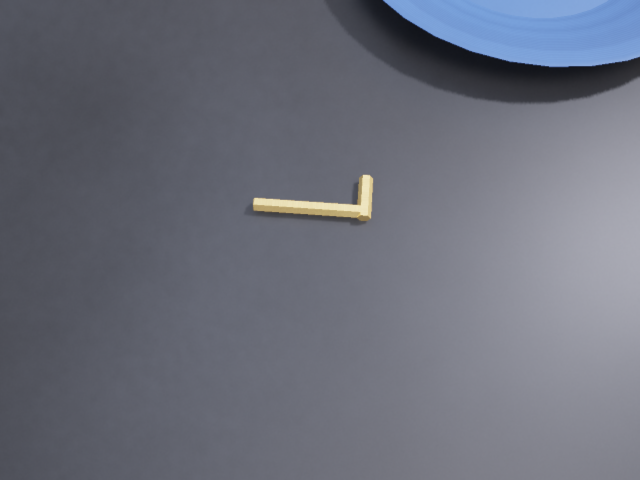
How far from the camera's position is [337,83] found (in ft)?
0.975

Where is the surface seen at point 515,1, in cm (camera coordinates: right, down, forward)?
(10.3, -12.6, 31.4)

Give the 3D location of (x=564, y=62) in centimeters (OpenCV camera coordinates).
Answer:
(11.4, -8.3, 27.7)

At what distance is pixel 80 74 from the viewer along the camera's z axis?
11.85 inches

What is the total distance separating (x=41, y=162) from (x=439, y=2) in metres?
0.212

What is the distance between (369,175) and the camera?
10.57 inches

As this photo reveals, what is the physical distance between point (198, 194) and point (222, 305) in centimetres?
5.5

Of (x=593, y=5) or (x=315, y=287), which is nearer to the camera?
(x=315, y=287)

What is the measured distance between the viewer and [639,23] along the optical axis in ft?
0.967

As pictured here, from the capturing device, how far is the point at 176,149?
282mm

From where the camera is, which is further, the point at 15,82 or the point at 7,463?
the point at 15,82

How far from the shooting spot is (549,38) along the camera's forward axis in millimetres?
293

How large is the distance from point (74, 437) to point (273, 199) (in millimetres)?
124

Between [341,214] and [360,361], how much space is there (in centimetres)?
6.5

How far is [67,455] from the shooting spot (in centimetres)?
22.5

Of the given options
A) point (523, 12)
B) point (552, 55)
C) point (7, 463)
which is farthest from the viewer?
point (523, 12)

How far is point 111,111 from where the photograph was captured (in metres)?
0.291
